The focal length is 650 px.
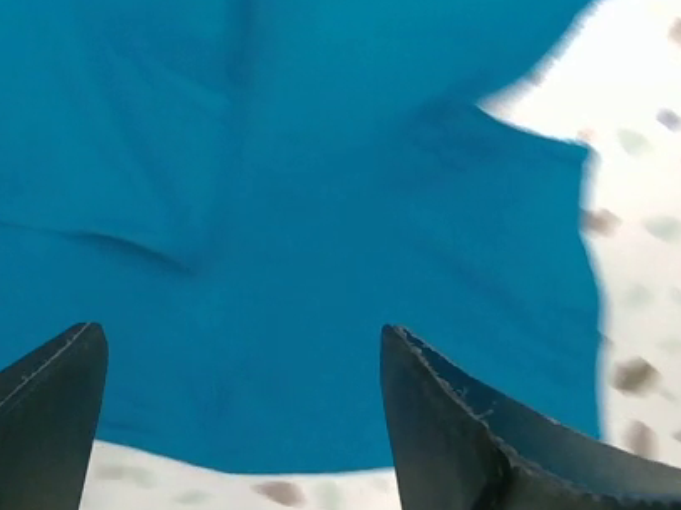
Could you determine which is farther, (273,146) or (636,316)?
(636,316)

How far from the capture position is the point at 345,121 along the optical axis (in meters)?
0.308

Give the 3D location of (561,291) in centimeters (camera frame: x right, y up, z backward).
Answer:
(10.7, -1.8, -32.9)

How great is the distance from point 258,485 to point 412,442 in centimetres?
22.3

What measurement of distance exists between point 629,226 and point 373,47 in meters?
0.152

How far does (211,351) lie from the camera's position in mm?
313

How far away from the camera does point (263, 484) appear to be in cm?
32.3

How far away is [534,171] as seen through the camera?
1.056ft

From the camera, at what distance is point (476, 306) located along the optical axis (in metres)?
0.325

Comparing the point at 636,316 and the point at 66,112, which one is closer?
the point at 66,112

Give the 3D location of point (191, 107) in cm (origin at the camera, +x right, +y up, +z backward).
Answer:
(-7.0, 6.9, -29.9)

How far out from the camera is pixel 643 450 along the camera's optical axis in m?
0.342

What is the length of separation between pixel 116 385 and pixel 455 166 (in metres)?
0.195

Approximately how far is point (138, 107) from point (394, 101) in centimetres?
12.1

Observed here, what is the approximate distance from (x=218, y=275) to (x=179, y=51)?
107 millimetres

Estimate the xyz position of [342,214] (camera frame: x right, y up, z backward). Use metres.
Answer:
(0.000, 0.019, -0.312)

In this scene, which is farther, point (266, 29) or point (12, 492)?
point (266, 29)

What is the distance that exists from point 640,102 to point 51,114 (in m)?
0.283

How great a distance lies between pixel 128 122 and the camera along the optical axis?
0.297m

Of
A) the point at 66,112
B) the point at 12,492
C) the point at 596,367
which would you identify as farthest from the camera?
the point at 596,367

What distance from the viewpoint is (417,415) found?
11.7 cm

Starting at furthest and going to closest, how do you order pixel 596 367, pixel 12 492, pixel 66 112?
pixel 596 367 > pixel 66 112 > pixel 12 492

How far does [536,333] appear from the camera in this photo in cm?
33.0
